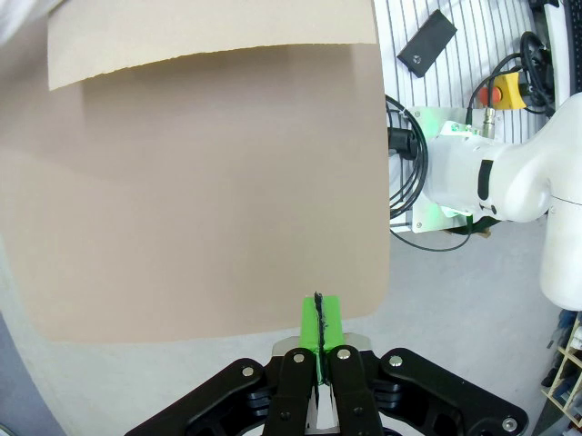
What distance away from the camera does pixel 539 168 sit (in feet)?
1.10

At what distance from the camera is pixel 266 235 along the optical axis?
43.1 centimetres

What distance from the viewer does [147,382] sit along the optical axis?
139.6 cm

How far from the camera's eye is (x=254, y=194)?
414mm

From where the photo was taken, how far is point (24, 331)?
4.062 feet

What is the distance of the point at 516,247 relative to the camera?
5.042 feet

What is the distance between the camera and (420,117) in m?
0.56

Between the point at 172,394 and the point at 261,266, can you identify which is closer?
the point at 261,266

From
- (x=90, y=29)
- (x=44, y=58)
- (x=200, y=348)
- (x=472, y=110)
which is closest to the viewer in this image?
(x=90, y=29)

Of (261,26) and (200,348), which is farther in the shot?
(200,348)

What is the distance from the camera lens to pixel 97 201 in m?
0.38

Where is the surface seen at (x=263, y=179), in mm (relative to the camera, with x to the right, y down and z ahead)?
(-42, -68, 411)

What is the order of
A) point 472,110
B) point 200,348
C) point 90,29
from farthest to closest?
1. point 200,348
2. point 472,110
3. point 90,29

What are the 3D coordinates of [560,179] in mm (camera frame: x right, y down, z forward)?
(312, -64, 294)

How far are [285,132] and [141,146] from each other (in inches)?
7.30

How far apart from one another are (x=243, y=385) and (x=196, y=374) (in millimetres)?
1526

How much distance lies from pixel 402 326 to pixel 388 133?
1.22m

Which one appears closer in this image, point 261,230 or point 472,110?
point 261,230

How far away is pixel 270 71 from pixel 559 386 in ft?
10.40

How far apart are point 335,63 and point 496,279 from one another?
164.6 centimetres

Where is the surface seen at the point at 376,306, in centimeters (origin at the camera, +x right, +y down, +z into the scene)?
(12.4, 11.4, 49.0)

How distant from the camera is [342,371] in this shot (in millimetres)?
97

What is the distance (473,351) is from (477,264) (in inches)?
22.84
